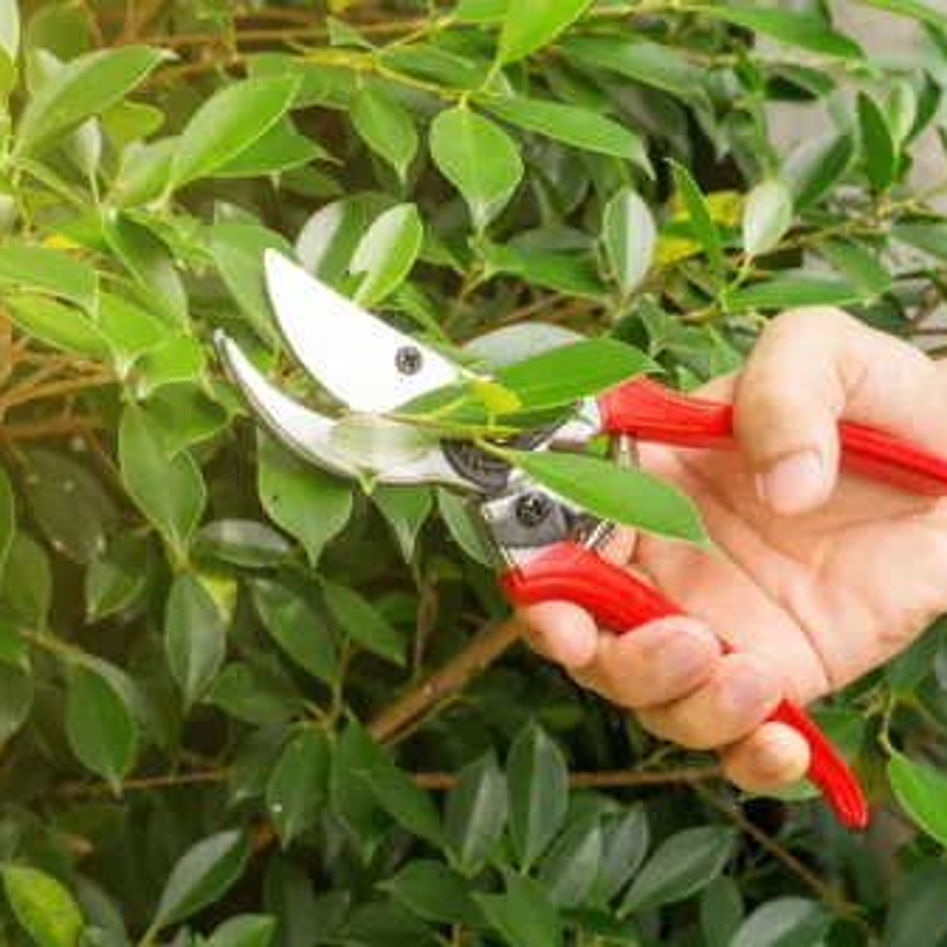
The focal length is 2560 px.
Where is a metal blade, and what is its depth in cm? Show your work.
Pixel: (319, 432)
Endpoints: (215, 345), (472, 491)
Apparent size = √((472 - 215)² + (491 - 345)²) = 296 px
True size ≈ 7.2 cm
Distance = focal length · true size / apparent size = 2560 · 7.2 / 296 = 62.3 cm
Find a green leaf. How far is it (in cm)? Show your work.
Pixel: (615, 494)
Endpoints: (497, 452), (706, 531)
Apparent size = √((706 - 497)² + (531 - 452)²) = 223 px
True size ≈ 5.1 cm
Distance = focal length · true size / apparent size = 2560 · 5.1 / 223 = 58.5 cm
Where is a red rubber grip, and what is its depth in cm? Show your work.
Pixel: (646, 607)
Endpoints: (539, 553), (866, 804)
Apparent size = √((866 - 539)² + (804 - 553)²) = 412 px
True size ≈ 10.9 cm
Distance = focal length · true size / apparent size = 2560 · 10.9 / 412 = 67.7 cm
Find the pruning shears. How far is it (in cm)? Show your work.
Pixel: (503, 489)
Endpoints: (215, 336), (863, 799)
Apparent size = √((863 - 215)² + (799 - 336)²) = 796 px
True size ≈ 20.6 cm
Distance = focal length · true size / apparent size = 2560 · 20.6 / 796 = 66.3 cm
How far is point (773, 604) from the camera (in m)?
0.779
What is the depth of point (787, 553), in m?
0.785
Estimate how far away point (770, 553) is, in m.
0.785
